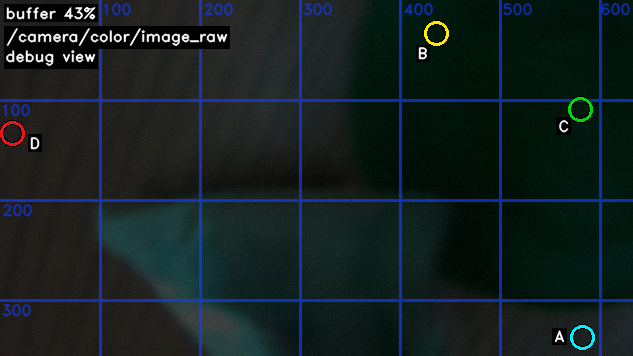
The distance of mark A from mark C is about 2.9 in.
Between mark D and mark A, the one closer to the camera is mark A.
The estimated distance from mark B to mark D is 5.7 in.
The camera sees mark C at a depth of 5.8 in.
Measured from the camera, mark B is 6.0 in away.
